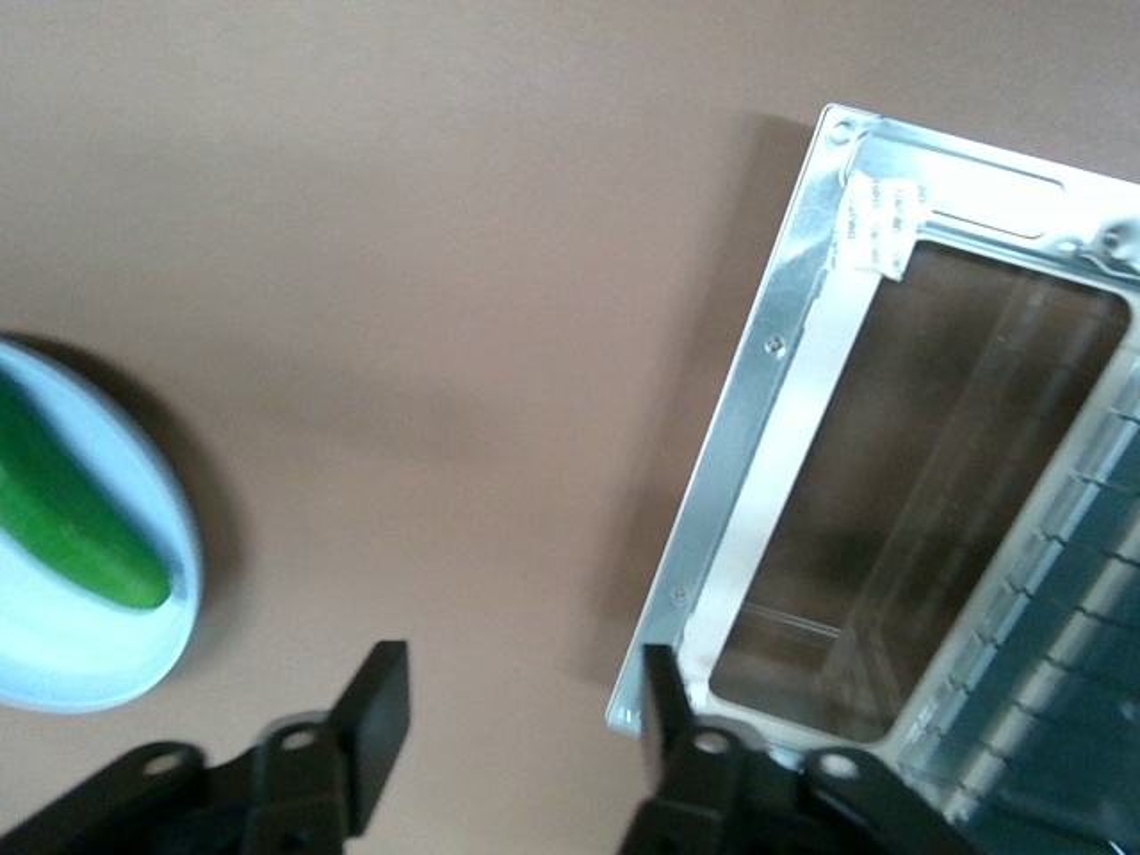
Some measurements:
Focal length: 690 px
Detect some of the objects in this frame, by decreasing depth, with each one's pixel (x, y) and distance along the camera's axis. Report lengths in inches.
1. light blue plate: [65, 647], 15.8 in
2. green cucumber: [50, 506], 13.1 in

